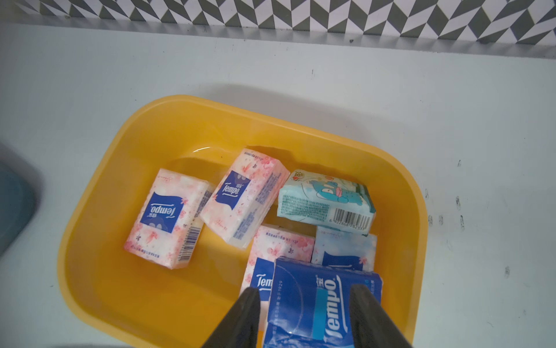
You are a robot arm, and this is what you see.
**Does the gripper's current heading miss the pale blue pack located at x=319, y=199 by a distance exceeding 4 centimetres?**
nope

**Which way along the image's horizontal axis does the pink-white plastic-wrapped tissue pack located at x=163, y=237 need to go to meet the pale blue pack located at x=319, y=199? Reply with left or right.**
right

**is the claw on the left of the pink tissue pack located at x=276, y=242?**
nope

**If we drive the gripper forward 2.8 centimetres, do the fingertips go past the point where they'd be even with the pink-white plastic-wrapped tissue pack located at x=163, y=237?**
nope

